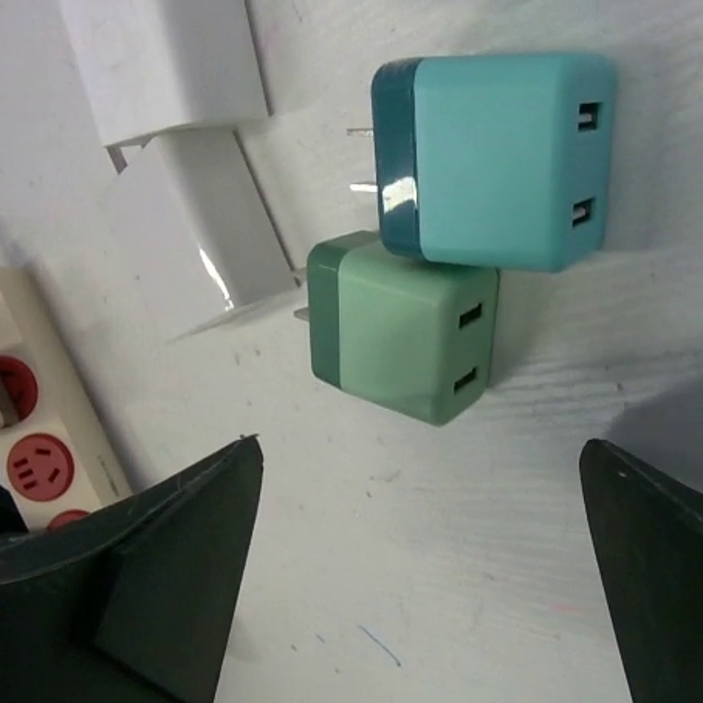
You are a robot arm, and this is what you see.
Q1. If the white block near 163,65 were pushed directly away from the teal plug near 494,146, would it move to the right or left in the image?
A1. left

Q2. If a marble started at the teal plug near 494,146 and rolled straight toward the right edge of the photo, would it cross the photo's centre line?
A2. no

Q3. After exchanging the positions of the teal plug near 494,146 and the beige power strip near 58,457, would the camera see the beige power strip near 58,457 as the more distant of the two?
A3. no

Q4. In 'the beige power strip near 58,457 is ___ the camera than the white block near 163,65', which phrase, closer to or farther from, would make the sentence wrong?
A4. closer to

